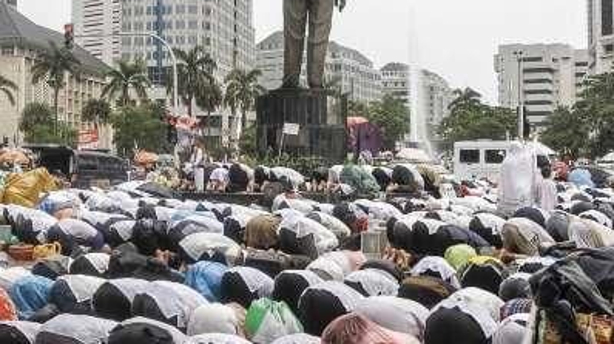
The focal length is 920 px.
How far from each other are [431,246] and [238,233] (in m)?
2.65

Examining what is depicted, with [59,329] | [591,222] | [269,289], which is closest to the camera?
[59,329]

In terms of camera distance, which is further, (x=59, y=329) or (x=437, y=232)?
(x=437, y=232)

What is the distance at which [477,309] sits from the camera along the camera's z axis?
6.41m

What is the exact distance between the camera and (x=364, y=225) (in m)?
12.9

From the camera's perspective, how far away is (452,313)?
246 inches

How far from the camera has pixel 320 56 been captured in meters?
22.4

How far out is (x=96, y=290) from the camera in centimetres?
767

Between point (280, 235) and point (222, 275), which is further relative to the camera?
point (280, 235)

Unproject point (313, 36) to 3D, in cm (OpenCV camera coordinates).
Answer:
(17, -332, 2240)

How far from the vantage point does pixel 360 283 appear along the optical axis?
8.08 meters

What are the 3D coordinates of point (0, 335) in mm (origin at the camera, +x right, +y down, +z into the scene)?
(-1957, 1044, 5926)

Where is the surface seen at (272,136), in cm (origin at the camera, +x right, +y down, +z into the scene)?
(-85, -87, 2242)

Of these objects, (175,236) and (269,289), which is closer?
(269,289)

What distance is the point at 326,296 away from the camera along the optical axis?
7191mm

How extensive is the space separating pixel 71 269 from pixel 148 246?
2.31 meters

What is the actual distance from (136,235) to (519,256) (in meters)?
4.82

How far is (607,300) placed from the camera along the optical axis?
18.2ft

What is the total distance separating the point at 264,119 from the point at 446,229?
459 inches

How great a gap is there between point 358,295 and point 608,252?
206 centimetres

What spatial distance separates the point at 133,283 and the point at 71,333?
1.63 m

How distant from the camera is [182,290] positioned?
7.38m

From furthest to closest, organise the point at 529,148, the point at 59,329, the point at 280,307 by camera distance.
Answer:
the point at 529,148 > the point at 280,307 > the point at 59,329
